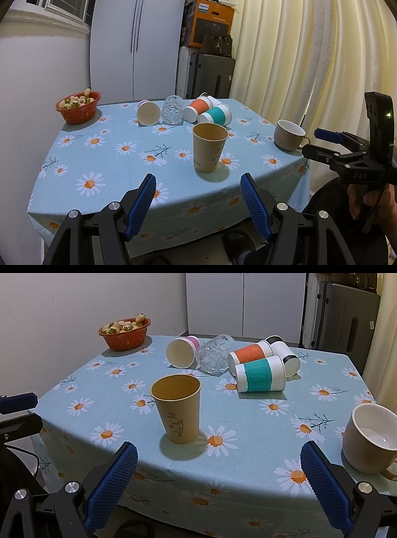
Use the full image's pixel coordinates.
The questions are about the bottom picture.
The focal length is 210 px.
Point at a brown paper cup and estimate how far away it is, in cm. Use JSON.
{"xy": [178, 408], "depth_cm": 26.1}
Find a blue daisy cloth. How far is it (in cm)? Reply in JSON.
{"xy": [254, 420], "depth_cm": 34.8}
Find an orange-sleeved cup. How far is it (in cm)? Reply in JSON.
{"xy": [251, 353], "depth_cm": 44.9}
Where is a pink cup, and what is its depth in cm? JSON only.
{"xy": [181, 352], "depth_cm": 49.5}
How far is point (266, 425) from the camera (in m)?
0.338
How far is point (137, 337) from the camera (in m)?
0.618
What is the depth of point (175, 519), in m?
0.359
